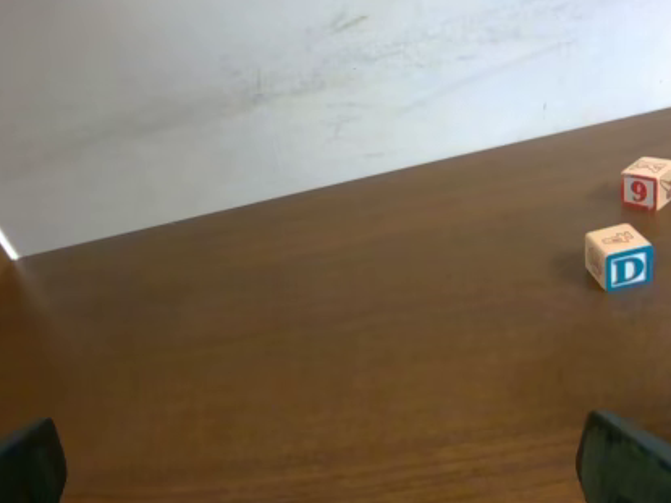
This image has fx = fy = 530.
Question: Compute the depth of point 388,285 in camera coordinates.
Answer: Approximately 42.6 centimetres

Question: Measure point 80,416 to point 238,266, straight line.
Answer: Approximately 19.9 centimetres

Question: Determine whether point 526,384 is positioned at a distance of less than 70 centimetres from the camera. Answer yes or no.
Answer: Yes

